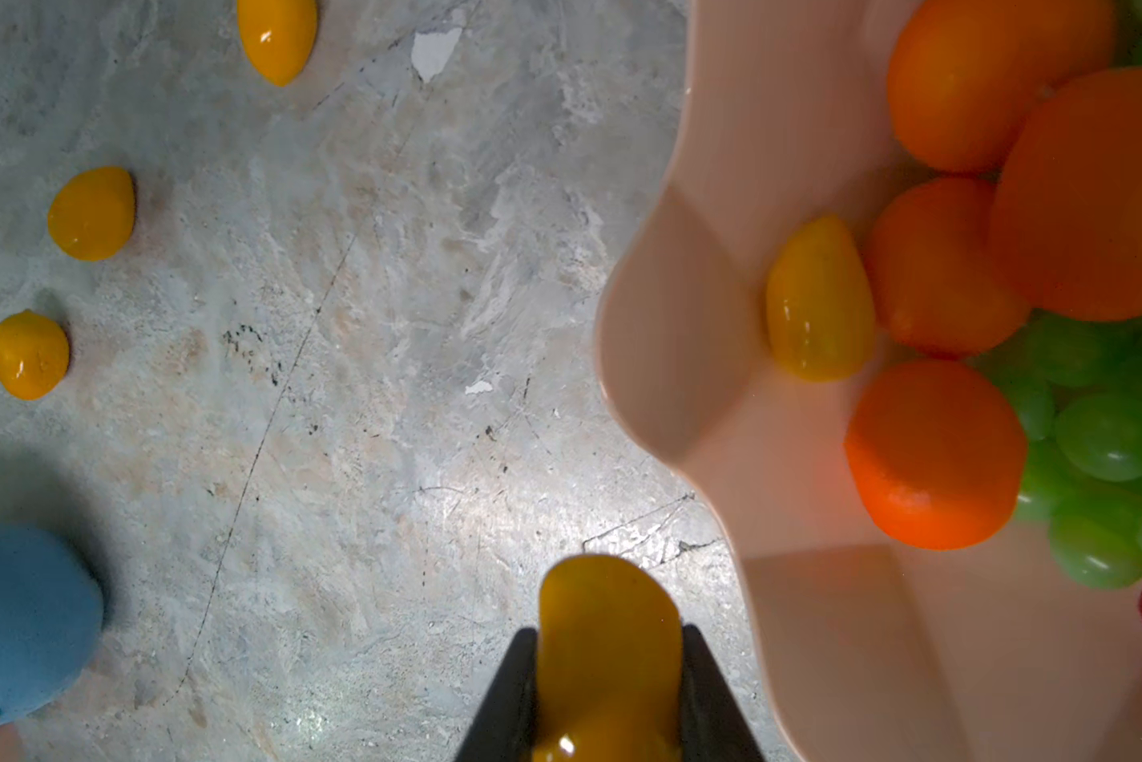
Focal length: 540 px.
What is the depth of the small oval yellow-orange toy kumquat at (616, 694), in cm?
7.7
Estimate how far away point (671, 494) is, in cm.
19.3
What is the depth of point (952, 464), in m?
0.121
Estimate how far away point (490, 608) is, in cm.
22.0
